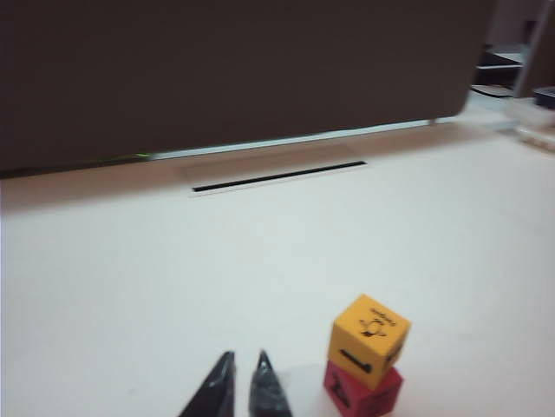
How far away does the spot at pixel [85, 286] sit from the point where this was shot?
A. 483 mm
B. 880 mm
A. 483 mm

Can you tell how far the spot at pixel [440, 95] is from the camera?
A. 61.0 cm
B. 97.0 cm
B. 97.0 cm

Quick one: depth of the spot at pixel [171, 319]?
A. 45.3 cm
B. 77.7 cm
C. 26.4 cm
A. 45.3 cm

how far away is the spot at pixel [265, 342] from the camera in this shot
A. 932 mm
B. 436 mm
B. 436 mm

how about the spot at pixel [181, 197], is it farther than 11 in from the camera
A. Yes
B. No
A. Yes

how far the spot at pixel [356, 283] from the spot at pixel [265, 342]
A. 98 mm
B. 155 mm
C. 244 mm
B. 155 mm

